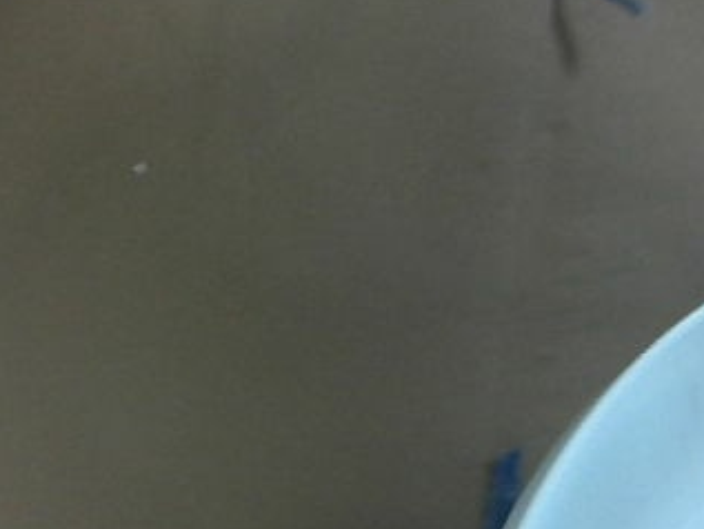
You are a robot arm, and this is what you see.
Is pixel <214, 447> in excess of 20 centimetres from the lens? Yep.
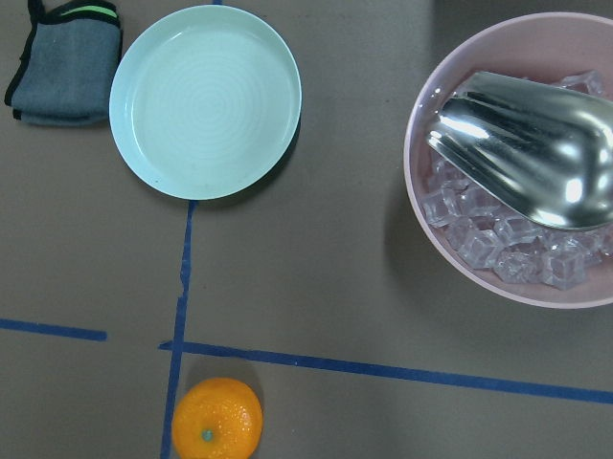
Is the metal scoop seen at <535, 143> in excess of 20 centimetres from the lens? Yep.
